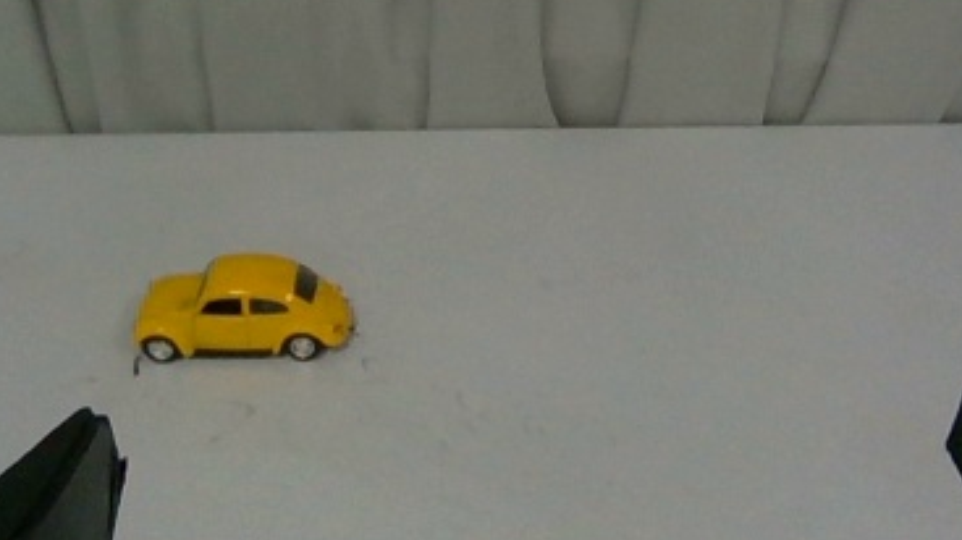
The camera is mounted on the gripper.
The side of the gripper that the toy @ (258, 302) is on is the left.
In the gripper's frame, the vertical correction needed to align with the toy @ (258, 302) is 8 in down.
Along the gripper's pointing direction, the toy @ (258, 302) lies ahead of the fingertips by 12 in.
